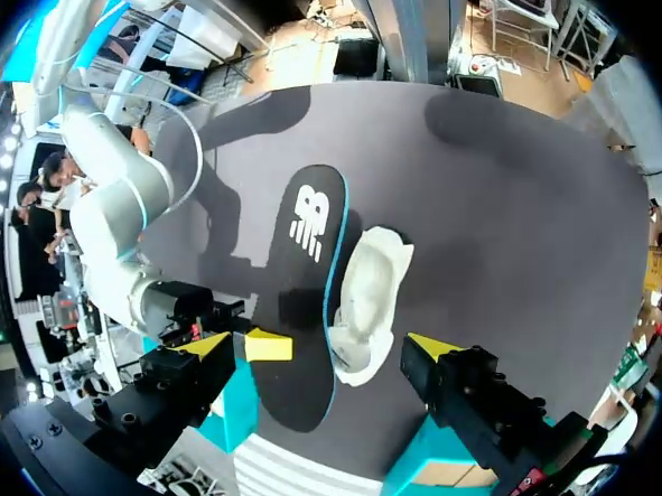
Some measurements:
Which of pixel [360, 297] and pixel [343, 136] is at the greater distance from the camera? Pixel [343, 136]
Measured from the camera, is pixel [412, 327] farther than pixel [260, 245]? (yes/no) No
I'd like the distance from the camera to pixel [410, 177]. (Unit: cm) 38.7 cm
Which object has the greater depth, pixel [420, 233] or pixel [267, 447]? Pixel [267, 447]
